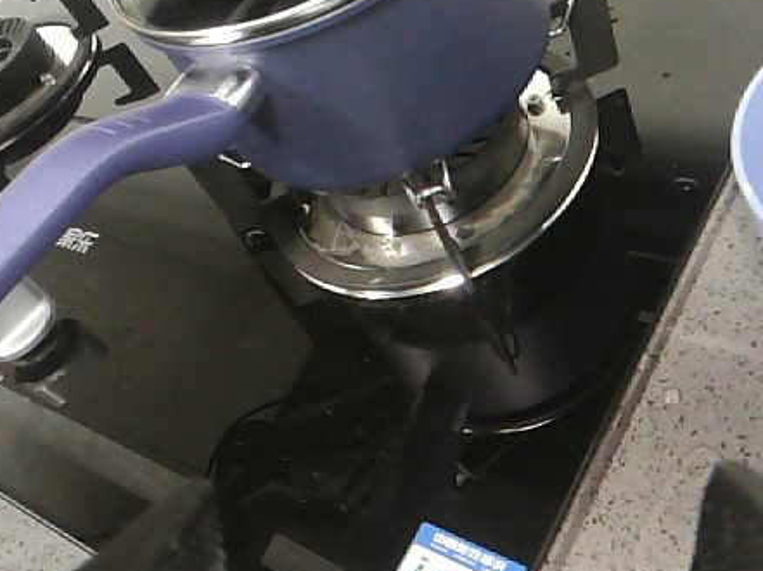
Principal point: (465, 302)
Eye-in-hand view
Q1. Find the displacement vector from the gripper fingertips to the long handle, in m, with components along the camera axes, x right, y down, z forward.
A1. (-0.092, -0.096, 0.176)

